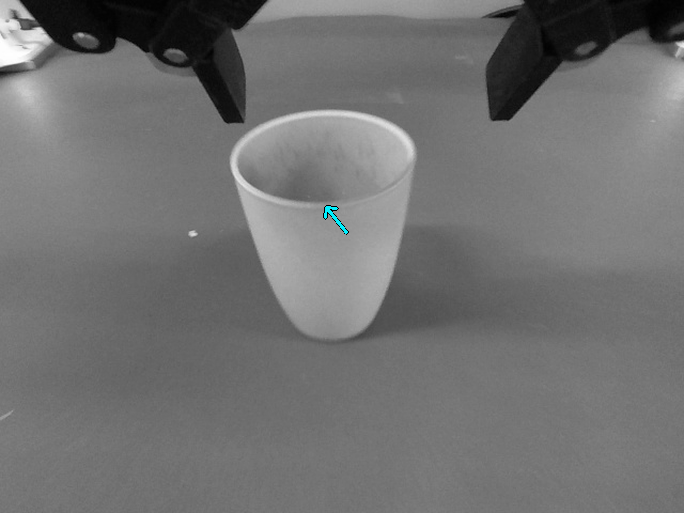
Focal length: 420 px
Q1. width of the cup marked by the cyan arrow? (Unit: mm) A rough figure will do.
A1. 73 millimetres.

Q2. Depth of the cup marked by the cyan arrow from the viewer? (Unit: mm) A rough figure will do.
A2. 158 millimetres.

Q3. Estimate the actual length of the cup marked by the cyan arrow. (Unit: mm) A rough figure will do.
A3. 115 millimetres.

